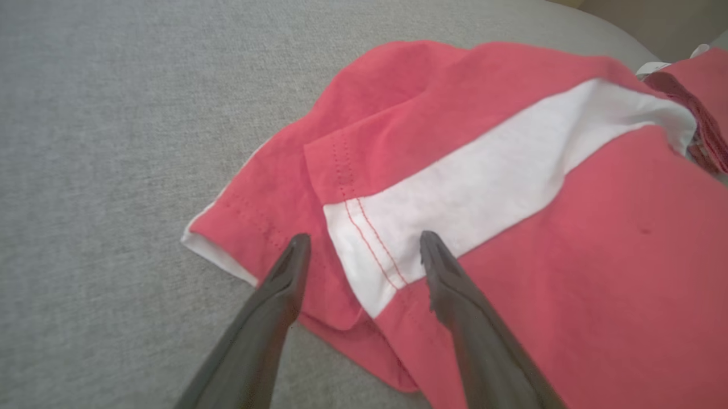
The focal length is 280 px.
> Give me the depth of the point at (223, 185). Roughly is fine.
11 cm.
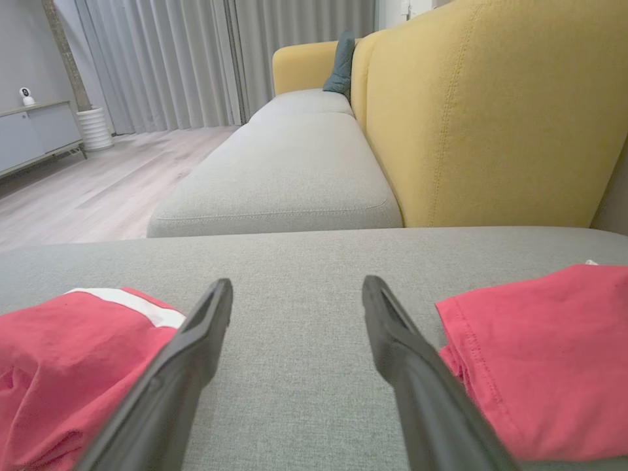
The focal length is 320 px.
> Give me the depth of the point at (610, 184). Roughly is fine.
56 cm.
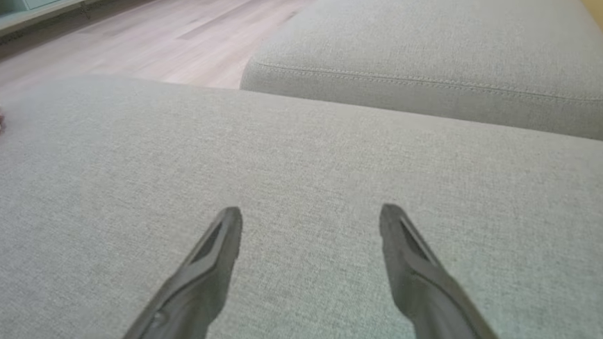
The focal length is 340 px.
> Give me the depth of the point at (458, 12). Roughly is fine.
54 cm.
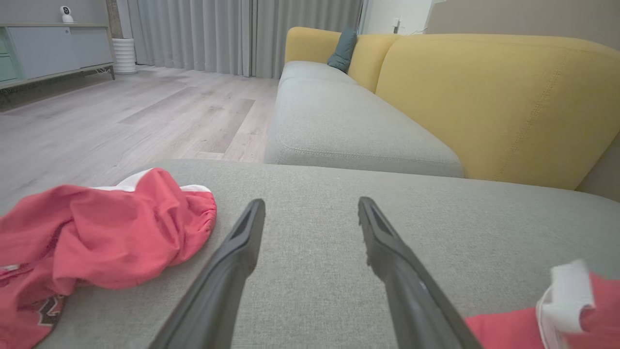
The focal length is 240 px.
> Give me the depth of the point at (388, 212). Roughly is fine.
33 cm.
